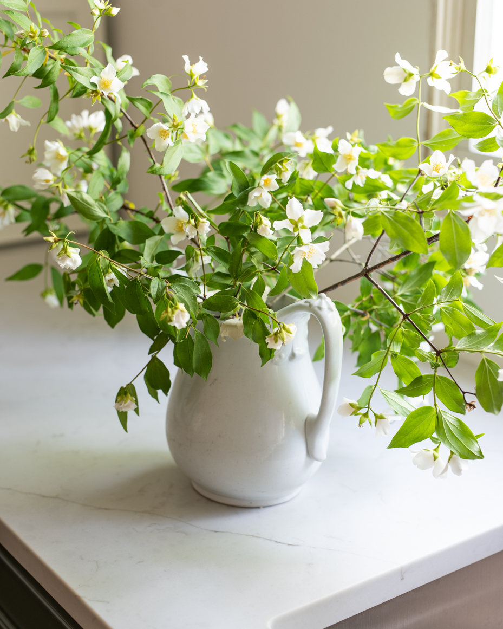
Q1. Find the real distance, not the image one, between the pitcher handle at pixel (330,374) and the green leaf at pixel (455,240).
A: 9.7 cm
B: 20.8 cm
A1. B: 20.8 cm

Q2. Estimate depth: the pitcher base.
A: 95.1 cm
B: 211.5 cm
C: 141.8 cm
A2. A: 95.1 cm

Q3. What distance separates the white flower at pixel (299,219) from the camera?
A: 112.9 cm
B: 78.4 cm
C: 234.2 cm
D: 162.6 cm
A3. B: 78.4 cm

